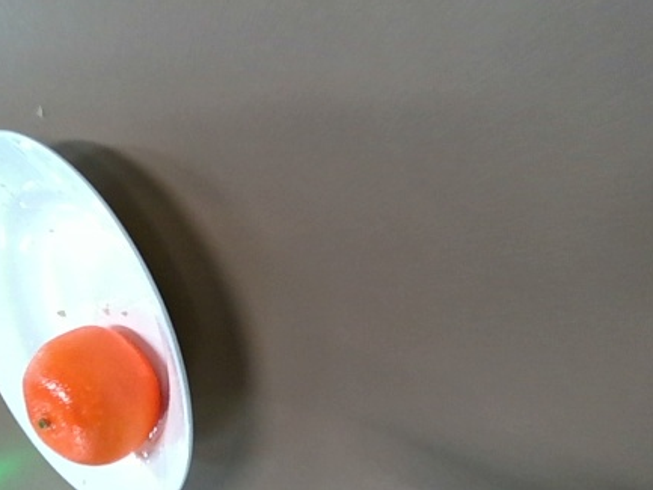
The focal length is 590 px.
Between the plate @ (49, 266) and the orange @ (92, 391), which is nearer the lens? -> the orange
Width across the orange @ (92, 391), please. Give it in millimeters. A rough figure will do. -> 68 mm
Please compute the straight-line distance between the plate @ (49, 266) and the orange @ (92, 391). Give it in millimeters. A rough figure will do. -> 109 mm
